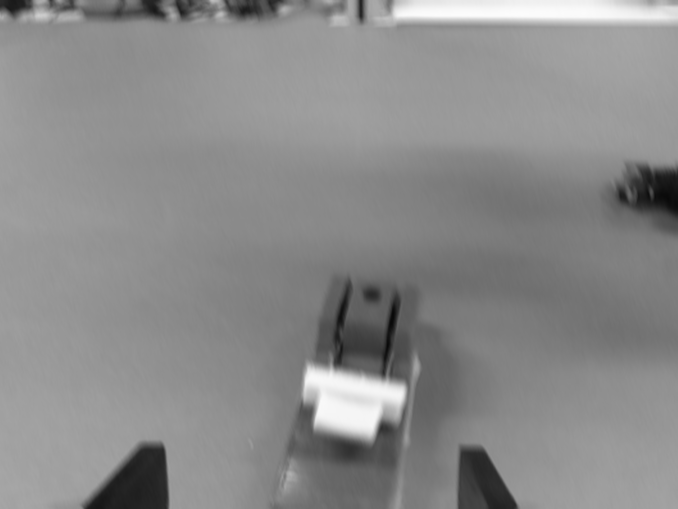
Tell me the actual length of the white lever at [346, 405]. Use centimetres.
That's around 3.8 centimeters.

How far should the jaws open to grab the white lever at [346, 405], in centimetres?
Approximately 2.4 centimeters.

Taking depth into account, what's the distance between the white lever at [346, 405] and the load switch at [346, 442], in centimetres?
That's roughly 1.5 centimeters.

